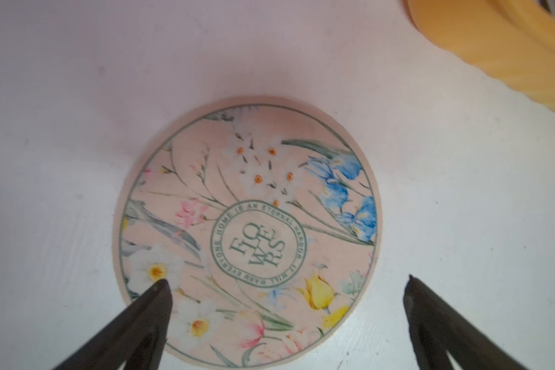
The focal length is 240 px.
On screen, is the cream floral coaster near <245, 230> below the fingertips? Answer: no
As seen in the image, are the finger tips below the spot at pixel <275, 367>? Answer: no
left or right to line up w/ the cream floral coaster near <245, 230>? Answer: left
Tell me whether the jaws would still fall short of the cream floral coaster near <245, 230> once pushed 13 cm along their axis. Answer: no
